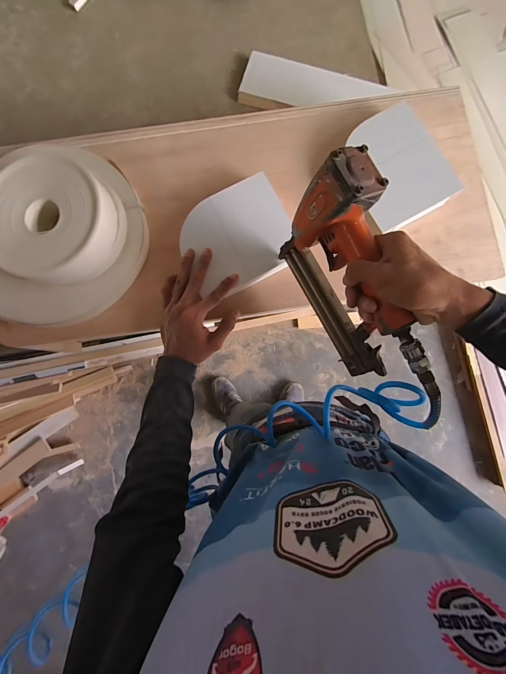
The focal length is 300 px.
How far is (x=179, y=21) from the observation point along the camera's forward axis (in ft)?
2.352

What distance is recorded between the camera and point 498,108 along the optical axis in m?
1.389

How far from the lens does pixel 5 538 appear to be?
4.227 feet

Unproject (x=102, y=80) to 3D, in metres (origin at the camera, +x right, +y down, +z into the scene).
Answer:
(-0.349, -0.595, 0.695)

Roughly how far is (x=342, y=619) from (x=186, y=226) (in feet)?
1.570

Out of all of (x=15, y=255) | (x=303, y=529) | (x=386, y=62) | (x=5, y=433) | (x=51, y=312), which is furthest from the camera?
(x=386, y=62)

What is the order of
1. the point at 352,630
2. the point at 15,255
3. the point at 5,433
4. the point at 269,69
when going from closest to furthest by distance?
1. the point at 352,630
2. the point at 15,255
3. the point at 269,69
4. the point at 5,433

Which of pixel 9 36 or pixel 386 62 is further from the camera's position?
pixel 386 62

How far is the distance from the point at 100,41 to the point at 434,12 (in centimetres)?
179.3

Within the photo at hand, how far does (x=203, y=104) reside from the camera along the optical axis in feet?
2.264

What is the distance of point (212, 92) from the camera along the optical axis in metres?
0.692

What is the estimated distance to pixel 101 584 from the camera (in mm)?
310

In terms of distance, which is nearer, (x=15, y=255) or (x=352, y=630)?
(x=352, y=630)

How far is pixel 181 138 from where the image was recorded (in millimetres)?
504

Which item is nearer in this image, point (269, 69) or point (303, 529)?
point (303, 529)

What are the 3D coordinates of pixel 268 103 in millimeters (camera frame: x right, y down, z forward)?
(36, -534, 685)

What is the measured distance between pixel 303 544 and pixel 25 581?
170.0cm

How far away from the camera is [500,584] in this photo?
21.2cm

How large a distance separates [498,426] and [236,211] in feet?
4.921

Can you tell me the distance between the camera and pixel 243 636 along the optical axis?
0.701 feet

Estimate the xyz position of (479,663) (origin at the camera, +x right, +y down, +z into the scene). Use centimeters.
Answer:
(12.8, 18.5, 16.9)

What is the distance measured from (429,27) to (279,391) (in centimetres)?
194.5

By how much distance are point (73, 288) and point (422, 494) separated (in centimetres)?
55.2
